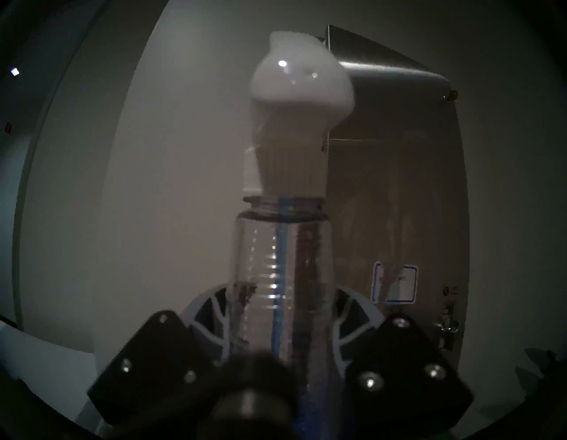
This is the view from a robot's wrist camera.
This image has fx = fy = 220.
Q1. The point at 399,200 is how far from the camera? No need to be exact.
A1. 317 millimeters

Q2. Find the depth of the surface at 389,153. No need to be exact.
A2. 321 millimeters

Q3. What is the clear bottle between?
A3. The gripper's jaws

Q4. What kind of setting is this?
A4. It looks like a dim indoor space with plain, pale walls.

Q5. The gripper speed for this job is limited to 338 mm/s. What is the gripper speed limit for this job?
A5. 338 mm/s

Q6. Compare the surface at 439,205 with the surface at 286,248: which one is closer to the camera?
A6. The surface at 286,248

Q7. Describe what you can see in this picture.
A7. A clear bottle with a white top stands upright in the middle of the view, between the dark jaws of a gripper. Behind it is a pale wall with a metal box or cabinet mounted on it. The picture is dim, with dark, rounded corners.

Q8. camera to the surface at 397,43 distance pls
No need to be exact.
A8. 444 millimeters

